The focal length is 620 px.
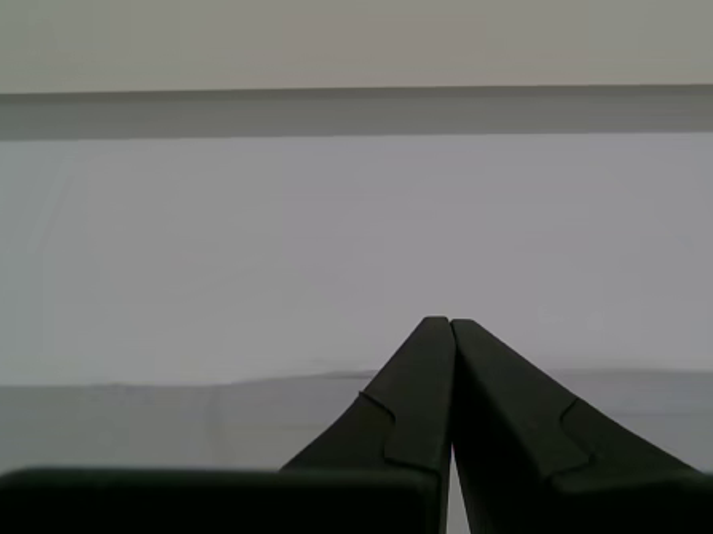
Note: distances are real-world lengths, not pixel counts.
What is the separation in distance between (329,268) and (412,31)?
0.713 ft

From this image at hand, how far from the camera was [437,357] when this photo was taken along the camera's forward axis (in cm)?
8.7

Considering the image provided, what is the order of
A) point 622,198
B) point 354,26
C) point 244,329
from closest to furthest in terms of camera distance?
point 354,26, point 622,198, point 244,329

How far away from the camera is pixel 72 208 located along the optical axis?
0.554m

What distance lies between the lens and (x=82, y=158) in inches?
21.20

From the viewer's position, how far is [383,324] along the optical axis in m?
0.572

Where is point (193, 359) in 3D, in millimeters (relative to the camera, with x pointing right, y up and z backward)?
(-152, -86, -597)

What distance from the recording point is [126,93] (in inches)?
20.29

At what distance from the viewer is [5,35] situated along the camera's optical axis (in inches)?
18.55

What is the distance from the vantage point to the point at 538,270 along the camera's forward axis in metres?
0.540

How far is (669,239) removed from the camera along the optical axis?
519 millimetres

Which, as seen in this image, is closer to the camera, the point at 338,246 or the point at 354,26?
the point at 354,26

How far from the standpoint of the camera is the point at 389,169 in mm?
521

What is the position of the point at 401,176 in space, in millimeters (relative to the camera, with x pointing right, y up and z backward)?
(38, 78, -522)

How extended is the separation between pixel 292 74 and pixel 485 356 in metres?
0.421

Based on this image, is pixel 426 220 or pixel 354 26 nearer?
pixel 354 26

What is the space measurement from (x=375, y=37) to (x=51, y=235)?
0.338m

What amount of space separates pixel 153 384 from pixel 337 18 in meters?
0.381

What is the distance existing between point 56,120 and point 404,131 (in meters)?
0.294

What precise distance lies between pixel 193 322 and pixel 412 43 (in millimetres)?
319

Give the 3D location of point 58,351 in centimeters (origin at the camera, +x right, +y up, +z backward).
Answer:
(-28.0, -7.9, -60.2)

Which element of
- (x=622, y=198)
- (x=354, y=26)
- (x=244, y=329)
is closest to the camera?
(x=354, y=26)
